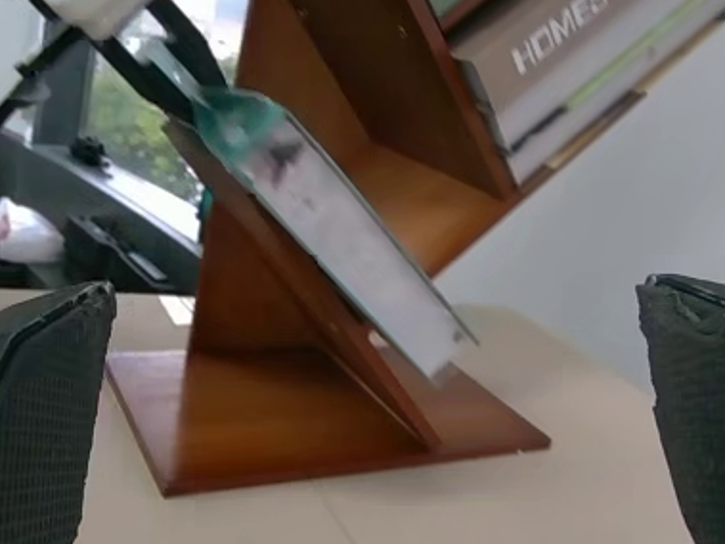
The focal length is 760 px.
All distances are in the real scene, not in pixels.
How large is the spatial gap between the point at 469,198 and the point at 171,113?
200mm

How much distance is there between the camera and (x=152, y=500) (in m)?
0.390

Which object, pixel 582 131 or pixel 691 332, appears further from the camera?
pixel 582 131

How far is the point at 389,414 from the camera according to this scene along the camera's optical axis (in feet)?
1.719

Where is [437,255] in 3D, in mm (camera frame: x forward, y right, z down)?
(474, 45, -11)

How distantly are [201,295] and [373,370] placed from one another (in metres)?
0.139

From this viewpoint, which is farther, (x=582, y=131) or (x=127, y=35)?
(x=582, y=131)

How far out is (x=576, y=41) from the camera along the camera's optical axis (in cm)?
43.2

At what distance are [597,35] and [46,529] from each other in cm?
43.3

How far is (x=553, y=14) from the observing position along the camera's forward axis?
1.362ft

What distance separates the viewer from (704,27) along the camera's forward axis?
1.602ft

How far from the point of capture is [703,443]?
0.290 ft

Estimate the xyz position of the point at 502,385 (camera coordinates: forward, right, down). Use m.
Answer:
(0.634, 0.113, 0.092)

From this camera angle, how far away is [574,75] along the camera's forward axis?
1.453 feet

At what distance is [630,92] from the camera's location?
48.3cm

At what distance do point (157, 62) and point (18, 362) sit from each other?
31.5 cm

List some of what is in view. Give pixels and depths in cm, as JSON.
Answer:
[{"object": "book", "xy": [312, 226], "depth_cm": 37.6}]

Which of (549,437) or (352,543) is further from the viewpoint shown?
(549,437)
